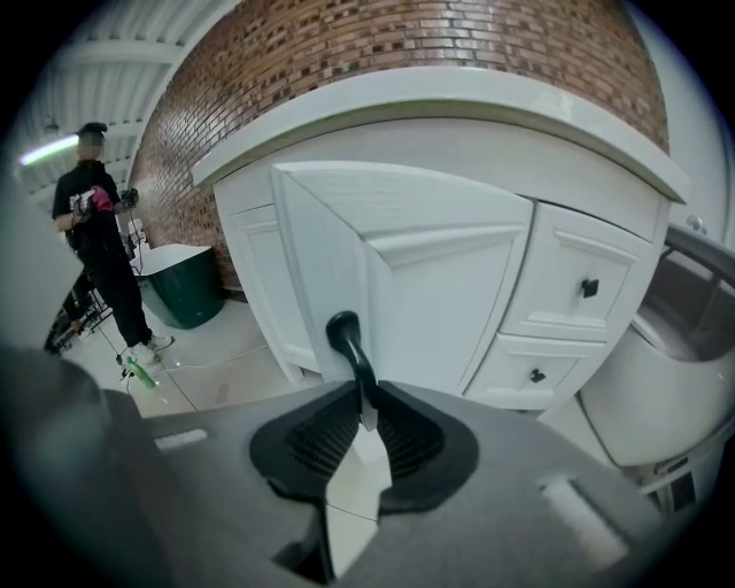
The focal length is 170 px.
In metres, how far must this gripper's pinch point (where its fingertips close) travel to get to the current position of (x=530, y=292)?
0.29

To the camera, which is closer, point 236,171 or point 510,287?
point 510,287

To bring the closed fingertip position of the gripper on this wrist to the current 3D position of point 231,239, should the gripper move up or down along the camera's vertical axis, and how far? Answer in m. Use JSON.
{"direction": "up", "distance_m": 0.195}

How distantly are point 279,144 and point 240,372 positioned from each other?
93.5cm

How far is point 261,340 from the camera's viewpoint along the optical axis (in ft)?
2.85

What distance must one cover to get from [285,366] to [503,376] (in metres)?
0.69

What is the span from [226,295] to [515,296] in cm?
185.9

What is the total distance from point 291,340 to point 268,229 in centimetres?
32.7

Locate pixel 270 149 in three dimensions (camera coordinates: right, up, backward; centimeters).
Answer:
(-16.2, 24.0, -21.3)

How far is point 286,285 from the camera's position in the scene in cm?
37.9

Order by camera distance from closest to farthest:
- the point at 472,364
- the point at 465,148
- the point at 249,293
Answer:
the point at 465,148, the point at 472,364, the point at 249,293

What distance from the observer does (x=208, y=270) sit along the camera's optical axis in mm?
1032

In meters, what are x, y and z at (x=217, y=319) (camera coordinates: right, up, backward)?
(-1.164, -0.189, -1.083)

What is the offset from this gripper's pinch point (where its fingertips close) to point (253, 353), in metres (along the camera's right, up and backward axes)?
(-0.606, -0.253, -0.691)

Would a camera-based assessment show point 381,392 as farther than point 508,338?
No

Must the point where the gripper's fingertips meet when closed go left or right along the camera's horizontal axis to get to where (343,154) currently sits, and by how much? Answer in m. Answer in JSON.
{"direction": "left", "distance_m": 0.028}

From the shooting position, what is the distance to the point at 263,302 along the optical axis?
44.1cm

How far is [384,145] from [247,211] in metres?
0.30

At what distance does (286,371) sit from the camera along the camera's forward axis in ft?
2.03

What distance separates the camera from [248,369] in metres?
0.71

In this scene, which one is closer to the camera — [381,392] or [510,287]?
[381,392]

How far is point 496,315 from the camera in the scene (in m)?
0.25

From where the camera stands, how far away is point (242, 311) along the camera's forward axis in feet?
3.70

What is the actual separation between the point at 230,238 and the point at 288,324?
27.7 centimetres

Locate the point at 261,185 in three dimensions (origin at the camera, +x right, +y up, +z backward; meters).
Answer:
(-0.204, 0.209, -0.266)

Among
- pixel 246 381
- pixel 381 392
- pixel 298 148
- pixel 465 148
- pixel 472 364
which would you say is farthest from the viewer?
pixel 246 381

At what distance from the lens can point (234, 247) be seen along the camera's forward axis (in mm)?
371
